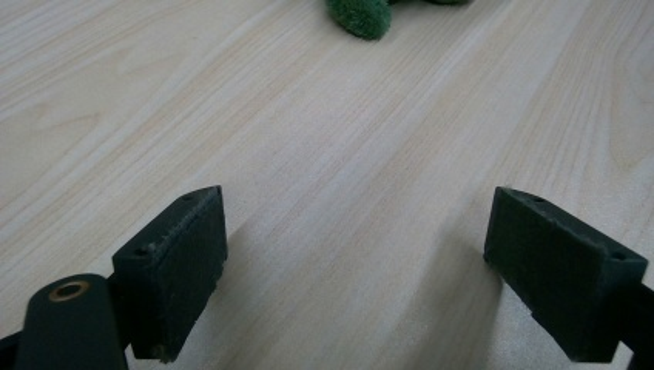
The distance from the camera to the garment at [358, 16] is 143 millimeters.
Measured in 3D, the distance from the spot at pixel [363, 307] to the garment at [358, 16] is 118 millimeters.
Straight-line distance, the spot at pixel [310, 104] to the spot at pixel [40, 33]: 131 millimeters.
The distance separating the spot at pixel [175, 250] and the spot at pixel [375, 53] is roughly 119 millimeters.
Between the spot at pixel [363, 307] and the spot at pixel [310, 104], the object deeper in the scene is the spot at pixel [310, 104].
